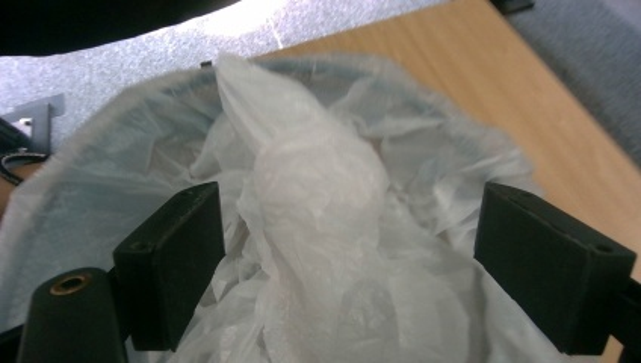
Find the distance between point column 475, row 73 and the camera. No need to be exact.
52 centimetres.
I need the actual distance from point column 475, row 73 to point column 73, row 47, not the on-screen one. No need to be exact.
129 centimetres.
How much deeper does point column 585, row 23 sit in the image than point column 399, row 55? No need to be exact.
84 centimetres.
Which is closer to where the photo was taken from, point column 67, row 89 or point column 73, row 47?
Point column 73, row 47.
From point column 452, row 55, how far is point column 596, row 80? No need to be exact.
112 centimetres.
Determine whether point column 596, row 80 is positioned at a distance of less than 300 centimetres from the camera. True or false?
True.
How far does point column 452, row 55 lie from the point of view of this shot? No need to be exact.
54 centimetres.
